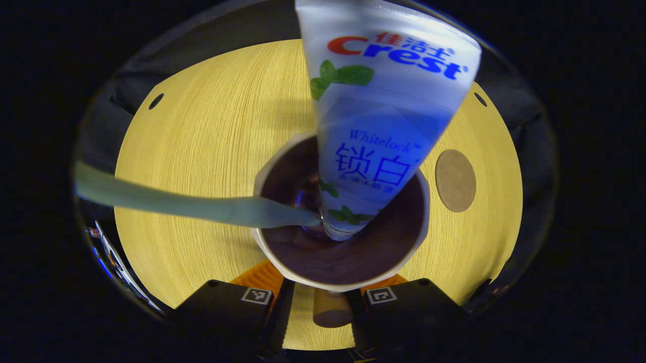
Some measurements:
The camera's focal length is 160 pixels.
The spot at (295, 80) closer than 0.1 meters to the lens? no
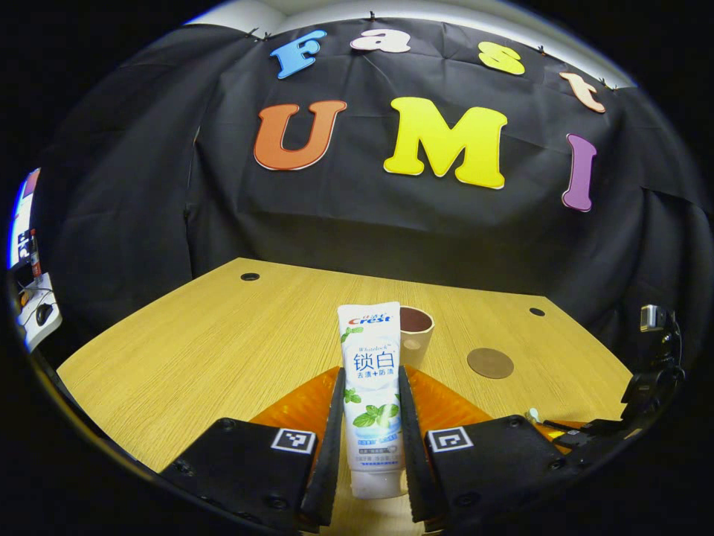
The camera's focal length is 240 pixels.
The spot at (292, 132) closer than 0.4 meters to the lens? no
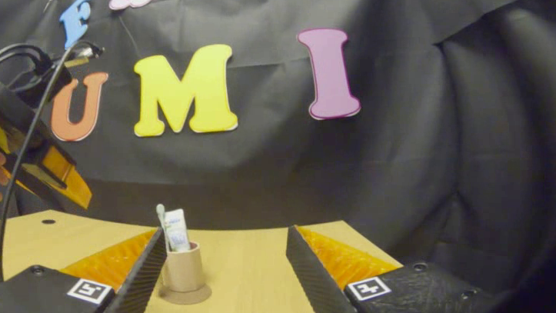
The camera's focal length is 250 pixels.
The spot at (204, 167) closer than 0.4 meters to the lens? no
